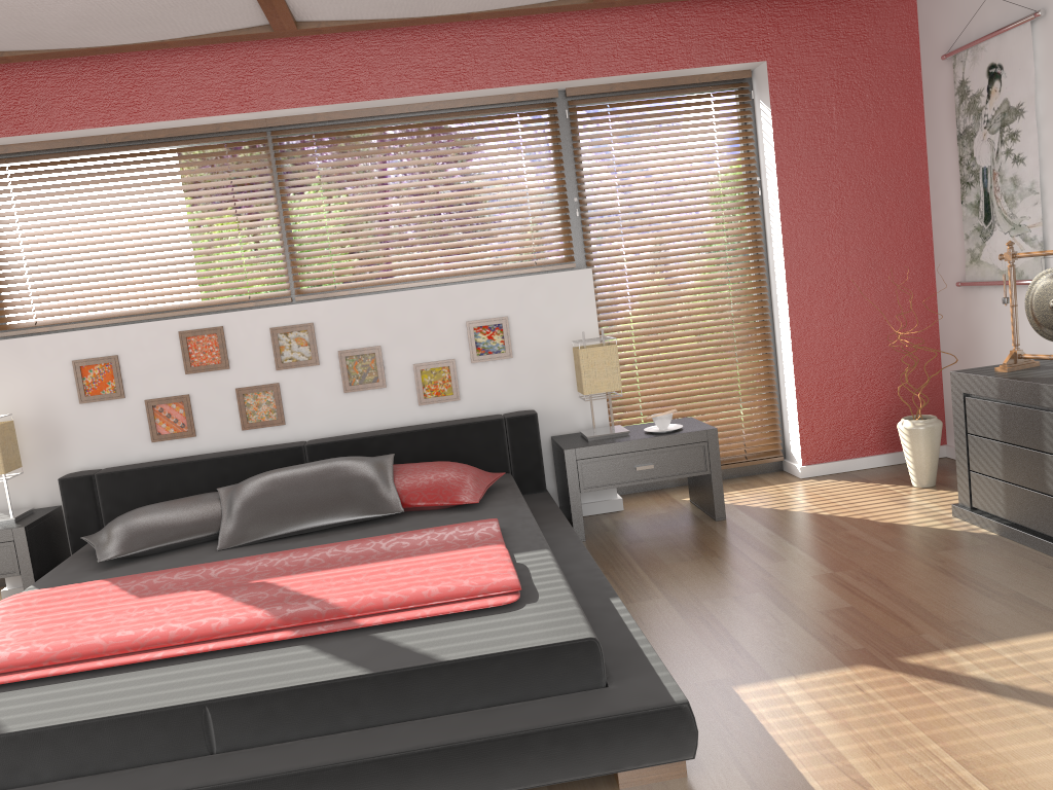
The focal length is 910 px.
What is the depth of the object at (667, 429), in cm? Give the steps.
Opposite edges: (643, 430), (683, 426)
Real size ≈ 18.5 cm
Apparent size = √((683 − 643)² + (430 − 426)²) = 40 px
Distance = focal length × real size ÷ apparent size = 910 × 18.5 ÷ 40 = 420.9 cm
